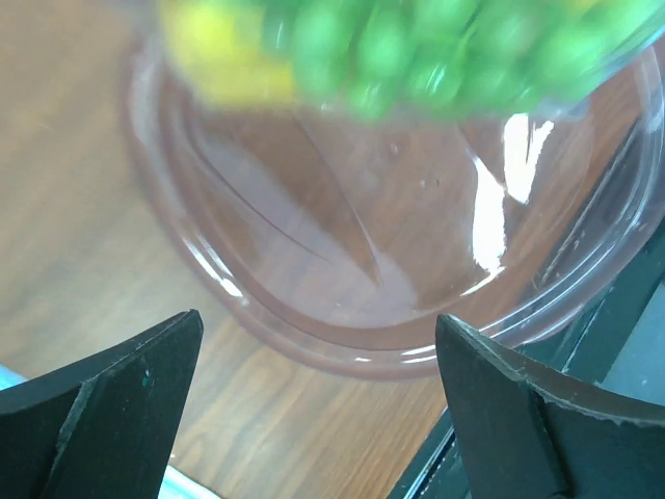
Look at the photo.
distance camera the spot at (x=549, y=218)
Use cm.
44.6

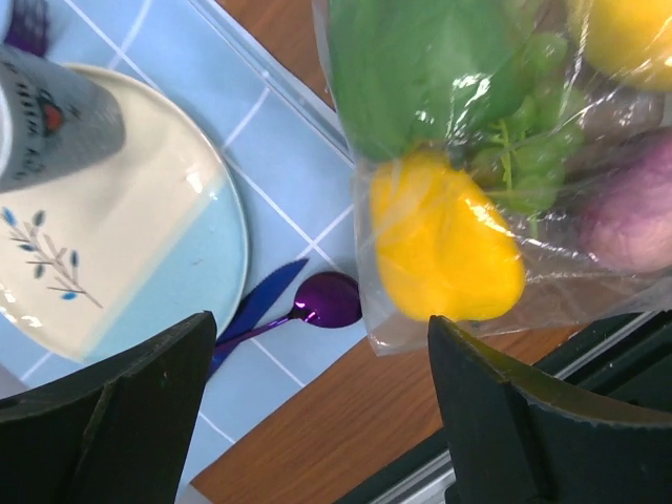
distance camera the spot at (x=80, y=337)
Use cm.
30.0

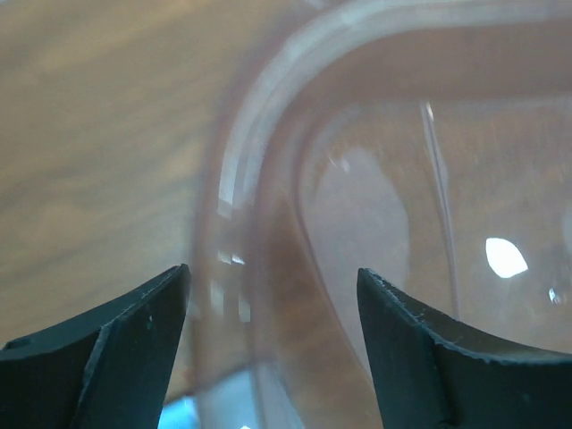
distance camera the spot at (x=456, y=200)
Use cm.
23.3

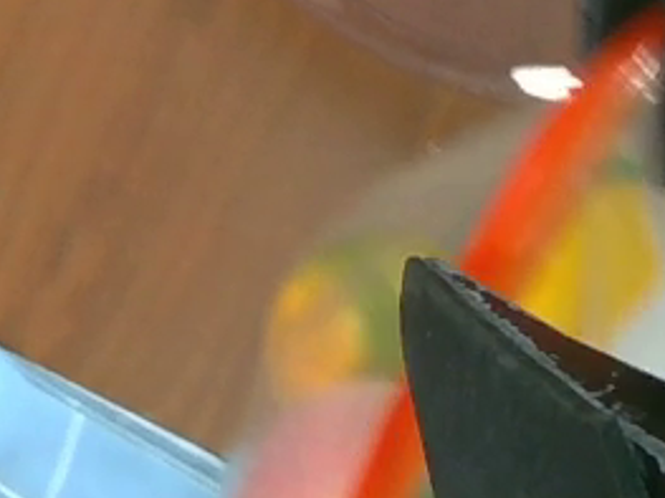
distance camera the spot at (x=575, y=443)
Use cm.
9.6

